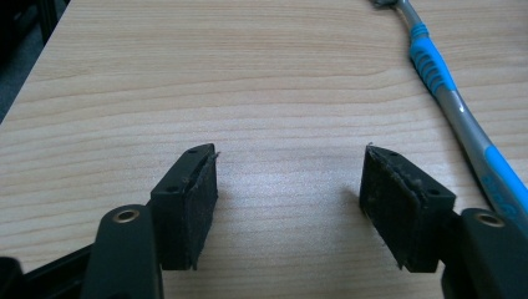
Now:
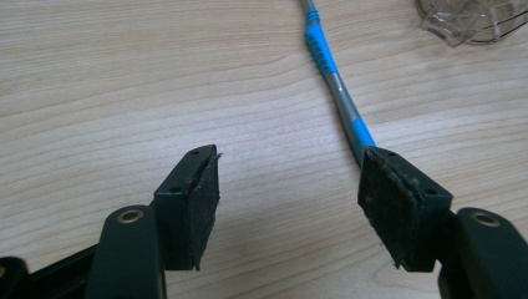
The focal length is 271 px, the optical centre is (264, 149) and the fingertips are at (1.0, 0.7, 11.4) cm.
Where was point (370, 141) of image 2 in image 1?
[514, 178]
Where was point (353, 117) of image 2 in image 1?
[483, 146]
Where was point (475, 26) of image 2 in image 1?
out of view
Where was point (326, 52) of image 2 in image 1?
[442, 67]
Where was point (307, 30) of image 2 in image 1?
[412, 45]
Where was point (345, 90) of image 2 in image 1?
[469, 112]
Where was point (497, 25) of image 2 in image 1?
out of view
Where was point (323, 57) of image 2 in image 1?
[437, 73]
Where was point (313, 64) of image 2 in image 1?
[418, 81]
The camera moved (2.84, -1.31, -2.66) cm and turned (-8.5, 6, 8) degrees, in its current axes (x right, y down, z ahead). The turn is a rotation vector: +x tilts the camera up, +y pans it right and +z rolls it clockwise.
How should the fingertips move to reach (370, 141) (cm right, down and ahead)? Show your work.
In image 1: (514, 178)
Lens distortion: small
Without the rotation = (514, 178) rotated by (8.5, -6, -8) degrees = (466, 107)
Parallax in x = 466 - 370 = 96 px
Pixels from centre = 466 - 264 = 202 px
Depth = (focal length * move right - pixels from centre * move ahead) / parallax = (271 * 2.84 - 202 * (-2.66)) / 96 = (769.64 - (-537.32)) / 96 = 1306.96 / 96 = 13.6 cm
Right of the camera = (x - centre x) * depth / focal length = (370 - 264) * 13.6 / 271 = 5.3 cm
Down from the camera = (y - centre y) * depth / focal length = (141 - 149) * 13.6 / 271 = -0.4 cm
From the fingertips = (right, down, depth) - fingertips = (5.3, -0.4, 13.6) - (1.0, 0.7, 11.4) = (4.3, -1.1, 2.2) cm
If I closed now, would that point be between the fingertips? no
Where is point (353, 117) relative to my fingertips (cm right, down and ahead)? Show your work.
In image 1: (483, 146)
Lens distortion: small
Without the rotation = (483, 146) rotated by (8.5, -6, -8) degrees = (438, 80)
Parallax in x = 438 - 353 = 85 px
Pixels from centre = 438 - 264 = 174 px
Depth = (focal length * move right - pixels from centre * move ahead) / parallax = (271 * 2.84 - 174 * (-2.66)) / 85 = (769.64 - (-462.84)) / 85 = 1232.48 / 85 = 14.5 cm
Right of the camera = (x - centre x) * depth / focal length = (353 - 264) * 14.5 / 271 = 4.8 cm
Down from the camera = (y - centre y) * depth / focal length = (117 - 149) * 14.5 / 271 = -1.7 cm
From the fingertips = (right, down, depth) - fingertips = (4.8, -1.7, 14.5) - (1.0, 0.7, 11.4) = (3.8, -2.4, 3.1) cm
If I closed now, would that point be between the fingertips? no
